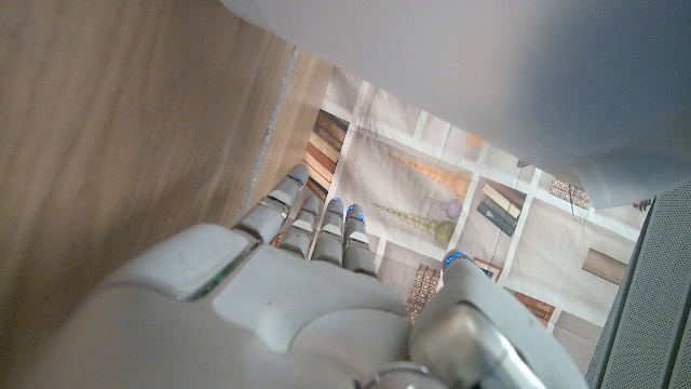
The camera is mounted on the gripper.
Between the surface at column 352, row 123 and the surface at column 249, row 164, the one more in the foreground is the surface at column 249, row 164.
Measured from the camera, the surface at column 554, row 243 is 58.3cm away.
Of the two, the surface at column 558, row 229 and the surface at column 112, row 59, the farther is the surface at column 558, row 229.
